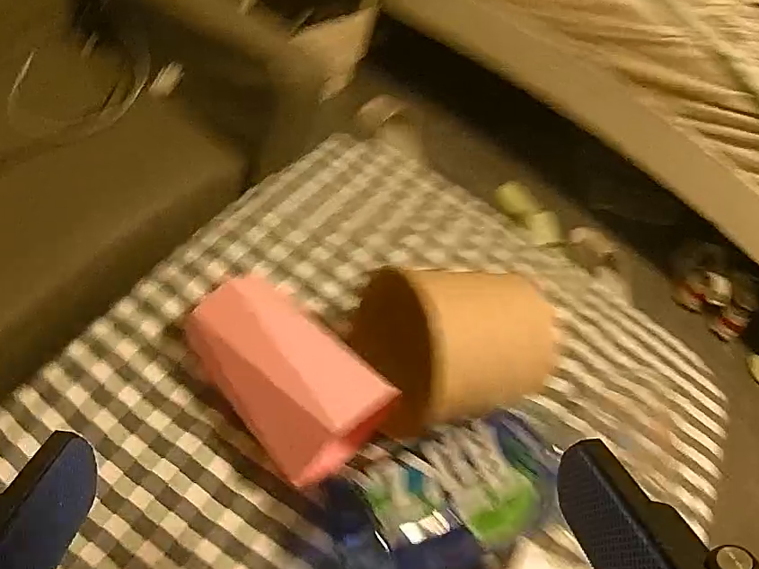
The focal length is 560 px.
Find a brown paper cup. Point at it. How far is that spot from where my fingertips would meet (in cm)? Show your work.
Where the fingertips would meet: at (334, 431), depth ~ 12.9 cm
Brown paper cup: at (463, 342), depth ~ 23.9 cm
Forward = object depth - fingertip depth = 23.9 - 12.9 = 11.0 cm
Right of the fingertips ~ 5.8 cm
Down from the fingertips ~ -0.9 cm
Distance = sqrt(forward**2 + right**2 + down**2) = sqrt(11.0**2 + 5.8**2 + (-0.9)**2) = 12.5 cm
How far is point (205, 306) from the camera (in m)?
0.262
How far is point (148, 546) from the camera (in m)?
0.224
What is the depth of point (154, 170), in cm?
66.1
